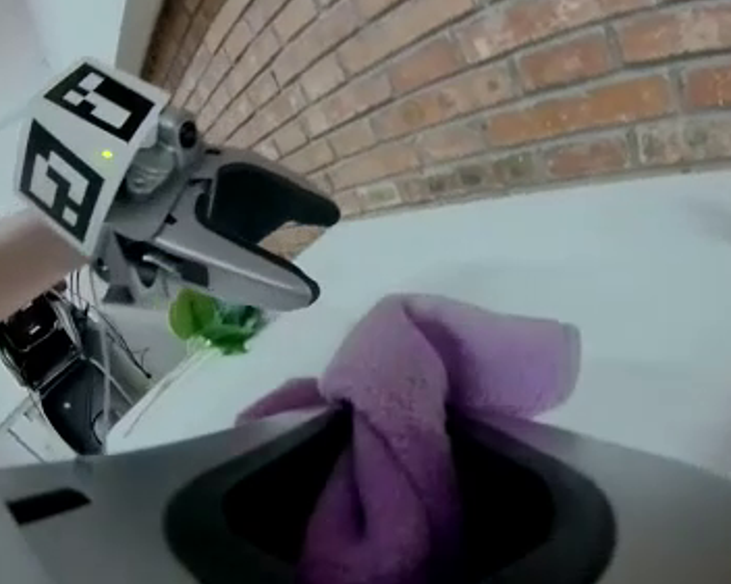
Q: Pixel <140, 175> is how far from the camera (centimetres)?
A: The camera is 14.3 cm from pixel <140, 175>.
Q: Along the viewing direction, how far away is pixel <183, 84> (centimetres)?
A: Estimated at 72.9 cm.
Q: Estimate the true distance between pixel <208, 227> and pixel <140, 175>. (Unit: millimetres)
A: Somewhere around 47 mm.
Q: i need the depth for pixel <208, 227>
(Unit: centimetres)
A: 16.4 cm or so.
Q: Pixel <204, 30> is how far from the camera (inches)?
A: I'd estimate 21.2 in.
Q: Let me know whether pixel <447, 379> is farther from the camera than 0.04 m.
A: Yes.
